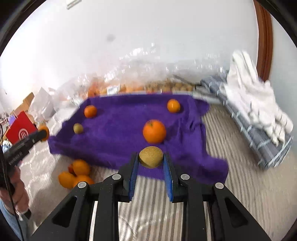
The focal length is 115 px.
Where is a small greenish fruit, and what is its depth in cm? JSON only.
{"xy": [78, 128], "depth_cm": 24.8}
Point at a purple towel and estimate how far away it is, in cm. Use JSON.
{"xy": [118, 137], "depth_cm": 23.7}
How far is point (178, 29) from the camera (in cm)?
28.6
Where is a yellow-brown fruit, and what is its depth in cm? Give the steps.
Location: (151, 156)
Endpoints: (138, 157), (163, 157)
Span in the image = 163 − 138 = 25 px
True span ≈ 2.4 cm
Depth = focal length × true span / span in the image = 115 × 2.4 / 25 = 11.0 cm
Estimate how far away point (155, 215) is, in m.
0.12
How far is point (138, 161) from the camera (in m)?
0.11
